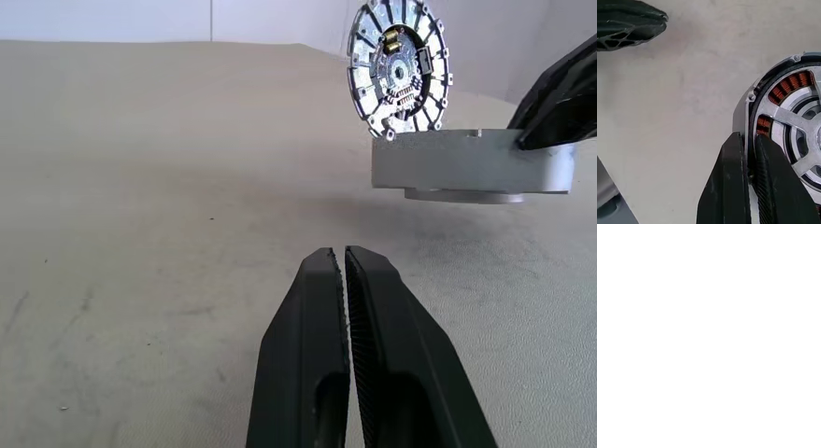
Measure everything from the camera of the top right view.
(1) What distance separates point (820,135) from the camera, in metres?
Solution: 0.10 metres
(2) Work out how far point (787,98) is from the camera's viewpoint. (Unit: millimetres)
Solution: 105 millimetres
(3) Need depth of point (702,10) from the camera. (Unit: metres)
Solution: 0.21 metres
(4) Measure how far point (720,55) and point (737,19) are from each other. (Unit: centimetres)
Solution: 3 centimetres
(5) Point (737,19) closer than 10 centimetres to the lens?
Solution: Nope
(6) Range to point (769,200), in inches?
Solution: 3 inches
